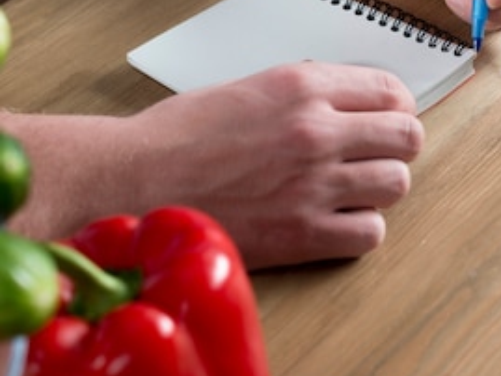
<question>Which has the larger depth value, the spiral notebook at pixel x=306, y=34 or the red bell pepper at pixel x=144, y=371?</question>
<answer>The spiral notebook</answer>
